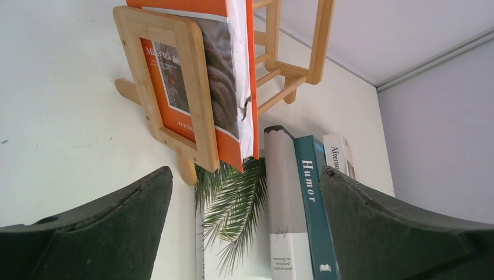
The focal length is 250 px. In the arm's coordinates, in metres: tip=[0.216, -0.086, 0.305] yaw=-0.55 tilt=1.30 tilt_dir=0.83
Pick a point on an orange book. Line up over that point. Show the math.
Orange book: at (222, 18)
Going straight down, the gripper lands at: (140, 211)
Gap right in the image ≈ -0.004 m
Gap up in the image ≈ 0.143 m
Image right, in the arm's axes = (cos(yaw), sin(yaw)) = (cos(-0.55), sin(-0.55)) = (0.853, -0.523)
Image up, in the arm's axes = (-sin(yaw), cos(yaw)) = (0.523, 0.853)
Move = gap right × image right + gap up × image up = -0.004 × (0.853, -0.523) + 0.143 × (0.523, 0.853) = (0.071, 0.124) m
Target = tip + move = (0.216, -0.086) + (0.071, 0.124) = (0.287, 0.038) m
Distance to move = √(0.071² + 0.124²) = 0.143 m
Lined up already (within 0.02 m)? 0.143 ≥ 0.02, so no
